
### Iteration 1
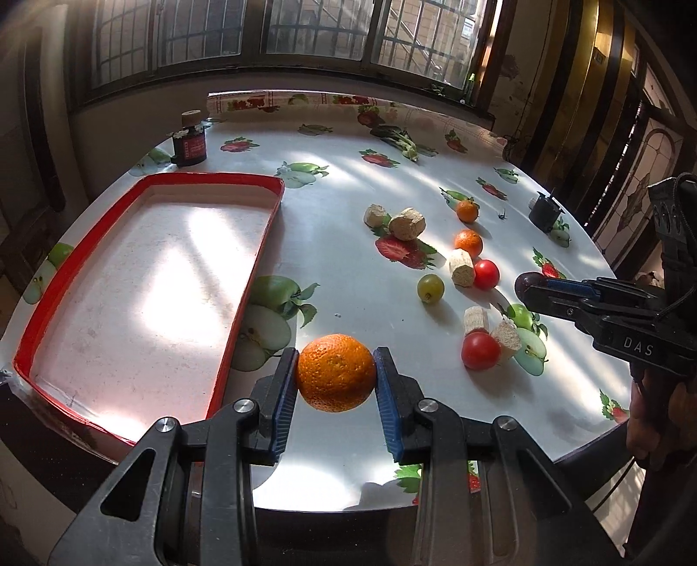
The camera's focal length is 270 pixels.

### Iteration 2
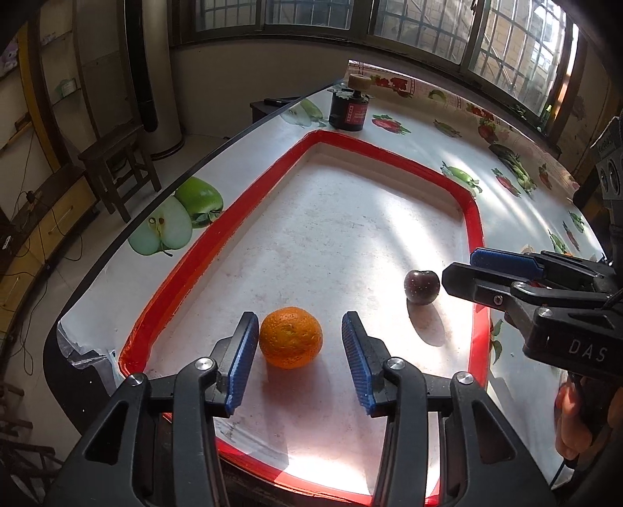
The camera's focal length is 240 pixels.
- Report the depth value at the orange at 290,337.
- approx. 11.7 cm
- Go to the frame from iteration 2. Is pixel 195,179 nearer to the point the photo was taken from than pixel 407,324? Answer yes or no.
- no
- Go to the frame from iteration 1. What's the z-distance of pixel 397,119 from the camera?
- approx. 61.9 cm
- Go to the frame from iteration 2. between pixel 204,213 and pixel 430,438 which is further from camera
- pixel 204,213
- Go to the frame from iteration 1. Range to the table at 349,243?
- approx. 28.3 cm
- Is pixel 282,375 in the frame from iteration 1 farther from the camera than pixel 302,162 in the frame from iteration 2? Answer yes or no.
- no
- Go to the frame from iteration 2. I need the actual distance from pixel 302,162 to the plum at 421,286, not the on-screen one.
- approx. 18.0 cm
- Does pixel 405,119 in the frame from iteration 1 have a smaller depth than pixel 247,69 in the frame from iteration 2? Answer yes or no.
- yes
